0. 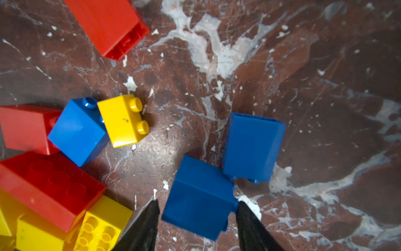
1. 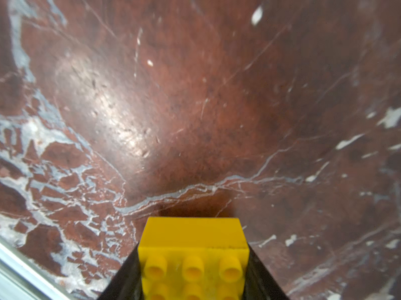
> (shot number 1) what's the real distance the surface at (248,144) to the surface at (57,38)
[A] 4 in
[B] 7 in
A
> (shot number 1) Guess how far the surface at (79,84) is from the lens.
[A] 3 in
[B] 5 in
A
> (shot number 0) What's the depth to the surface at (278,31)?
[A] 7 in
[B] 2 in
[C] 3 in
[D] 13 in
C
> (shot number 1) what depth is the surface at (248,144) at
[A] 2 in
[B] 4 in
B
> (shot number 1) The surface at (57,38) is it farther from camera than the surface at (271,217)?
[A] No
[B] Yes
A
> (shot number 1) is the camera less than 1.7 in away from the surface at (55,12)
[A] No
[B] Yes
A
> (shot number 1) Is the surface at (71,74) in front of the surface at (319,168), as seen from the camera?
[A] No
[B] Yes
B
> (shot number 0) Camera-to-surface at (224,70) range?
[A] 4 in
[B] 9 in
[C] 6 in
A
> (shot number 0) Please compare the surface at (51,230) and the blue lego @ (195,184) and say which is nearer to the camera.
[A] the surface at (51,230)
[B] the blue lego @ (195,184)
B
